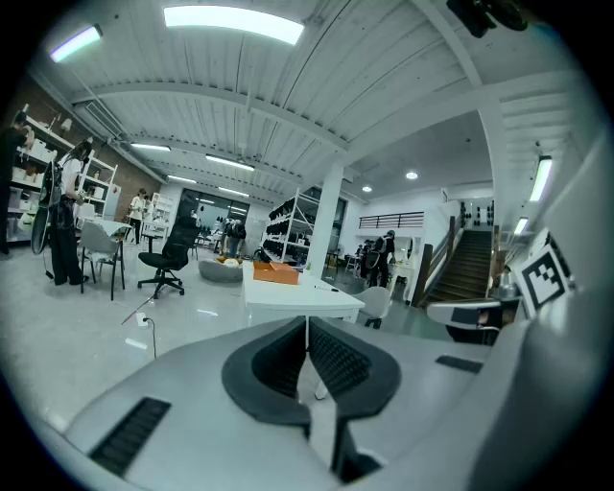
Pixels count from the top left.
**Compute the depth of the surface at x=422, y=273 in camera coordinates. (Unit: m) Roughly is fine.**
2.54

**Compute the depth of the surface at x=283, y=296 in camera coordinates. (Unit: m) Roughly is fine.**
0.62

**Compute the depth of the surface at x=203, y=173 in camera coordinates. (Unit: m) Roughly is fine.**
4.18

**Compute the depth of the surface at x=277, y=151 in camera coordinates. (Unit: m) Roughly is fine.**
2.93

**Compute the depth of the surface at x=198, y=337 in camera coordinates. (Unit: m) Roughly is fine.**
1.06

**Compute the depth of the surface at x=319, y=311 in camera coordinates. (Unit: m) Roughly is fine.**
0.63

